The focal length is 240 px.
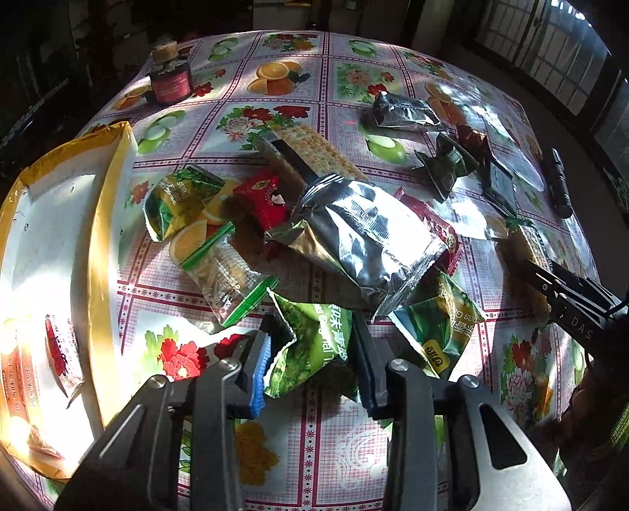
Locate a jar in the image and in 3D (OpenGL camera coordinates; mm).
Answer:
(171, 77), at (-172, 222, -193)

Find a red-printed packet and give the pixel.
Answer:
(58, 354)

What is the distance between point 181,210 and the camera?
0.140 metres

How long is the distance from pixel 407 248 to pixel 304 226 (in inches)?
2.22

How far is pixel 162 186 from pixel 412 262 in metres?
0.155

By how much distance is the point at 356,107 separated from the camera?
0.240 metres

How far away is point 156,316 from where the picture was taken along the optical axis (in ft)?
0.389

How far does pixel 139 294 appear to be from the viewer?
0.123 m

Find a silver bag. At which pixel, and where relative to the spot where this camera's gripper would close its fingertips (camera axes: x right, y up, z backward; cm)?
[366,231], offset (2.8, 4.9, 1.0)

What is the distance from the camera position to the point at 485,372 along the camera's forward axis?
0.394 ft

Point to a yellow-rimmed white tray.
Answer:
(98, 236)

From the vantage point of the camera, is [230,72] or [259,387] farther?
[230,72]

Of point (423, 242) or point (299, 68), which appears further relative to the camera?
point (299, 68)

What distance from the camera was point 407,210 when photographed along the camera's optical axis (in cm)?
13.2

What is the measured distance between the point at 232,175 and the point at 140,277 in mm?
102

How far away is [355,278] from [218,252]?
0.071 m

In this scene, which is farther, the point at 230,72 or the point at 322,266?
the point at 230,72

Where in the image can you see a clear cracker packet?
[224, 271]

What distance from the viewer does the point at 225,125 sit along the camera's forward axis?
20.4cm

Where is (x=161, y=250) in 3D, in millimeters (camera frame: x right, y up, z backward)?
(-100, 6, -138)

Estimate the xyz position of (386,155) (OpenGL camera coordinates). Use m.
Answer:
(0.067, 0.094, -0.199)

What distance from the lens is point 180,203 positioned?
0.449ft

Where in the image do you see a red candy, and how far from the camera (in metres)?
[263,197], 0.144 metres
